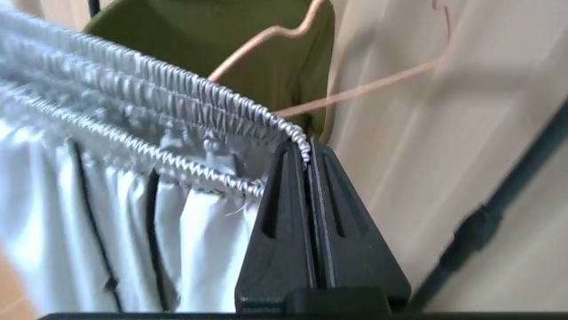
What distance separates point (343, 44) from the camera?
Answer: Roughly 22.0 in.
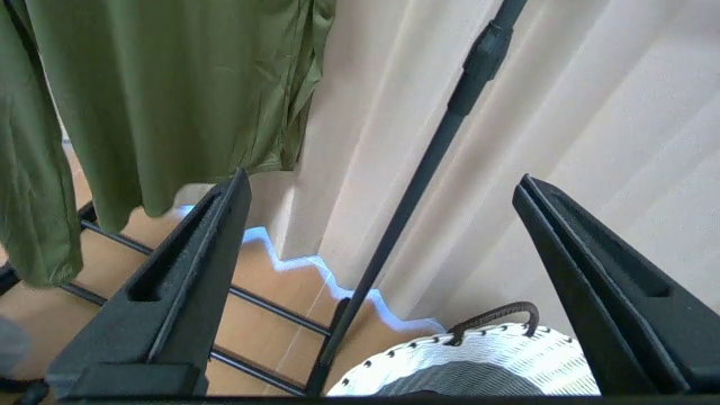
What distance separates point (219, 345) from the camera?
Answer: Roughly 32.5 in.
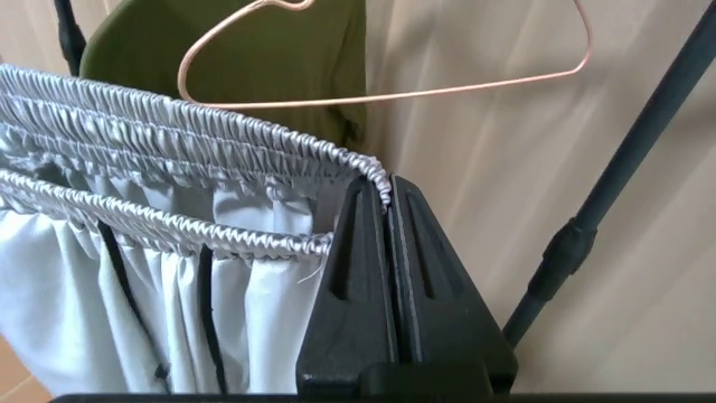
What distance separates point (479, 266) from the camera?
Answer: Roughly 28.9 in.
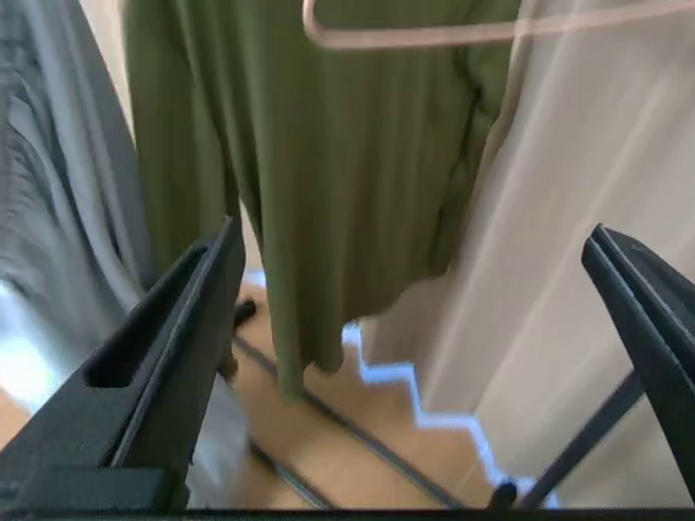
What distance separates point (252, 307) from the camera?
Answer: Roughly 47.3 in.
